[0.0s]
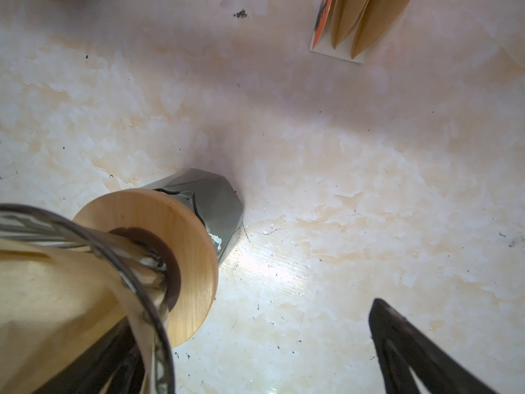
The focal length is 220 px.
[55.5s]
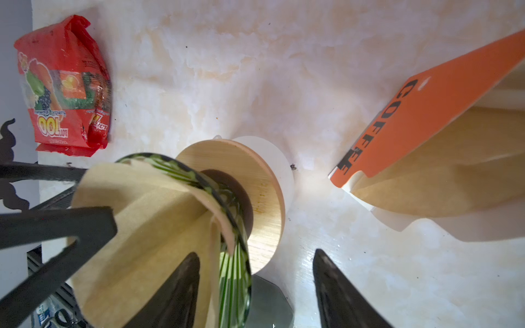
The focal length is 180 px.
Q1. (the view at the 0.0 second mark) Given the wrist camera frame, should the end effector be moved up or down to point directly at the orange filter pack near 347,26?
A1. Up.

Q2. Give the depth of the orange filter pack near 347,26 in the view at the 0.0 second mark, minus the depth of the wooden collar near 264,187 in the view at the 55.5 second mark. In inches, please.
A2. 2.3 inches.

